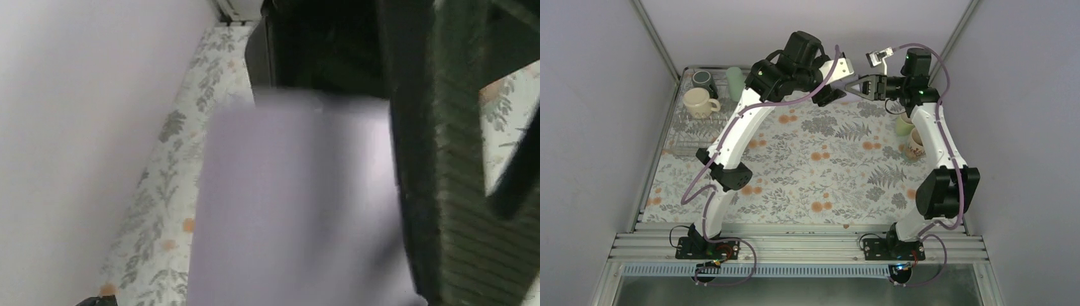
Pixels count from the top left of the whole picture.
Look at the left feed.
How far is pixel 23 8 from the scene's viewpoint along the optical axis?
0.461 m

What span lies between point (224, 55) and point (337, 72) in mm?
607

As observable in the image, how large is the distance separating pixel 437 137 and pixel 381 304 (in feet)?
0.139

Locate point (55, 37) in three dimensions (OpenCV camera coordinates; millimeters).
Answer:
(-248, -134, 500)

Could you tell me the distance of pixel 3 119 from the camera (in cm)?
45.2

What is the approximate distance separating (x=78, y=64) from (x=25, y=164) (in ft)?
0.448

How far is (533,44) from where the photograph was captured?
10.9cm

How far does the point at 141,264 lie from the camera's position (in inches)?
22.52

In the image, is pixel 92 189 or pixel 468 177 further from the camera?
pixel 92 189

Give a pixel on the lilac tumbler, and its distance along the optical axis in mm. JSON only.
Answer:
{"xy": [296, 253], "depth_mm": 91}

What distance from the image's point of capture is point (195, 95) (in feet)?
2.263

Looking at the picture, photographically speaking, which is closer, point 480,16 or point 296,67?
point 480,16

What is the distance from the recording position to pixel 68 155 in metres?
0.531

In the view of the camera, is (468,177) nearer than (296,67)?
Yes

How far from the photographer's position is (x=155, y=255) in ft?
1.875

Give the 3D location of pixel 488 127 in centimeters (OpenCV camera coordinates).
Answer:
(24.8, -2.8, 49.8)

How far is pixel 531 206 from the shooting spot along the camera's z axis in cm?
6.9

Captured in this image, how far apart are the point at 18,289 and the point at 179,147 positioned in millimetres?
275
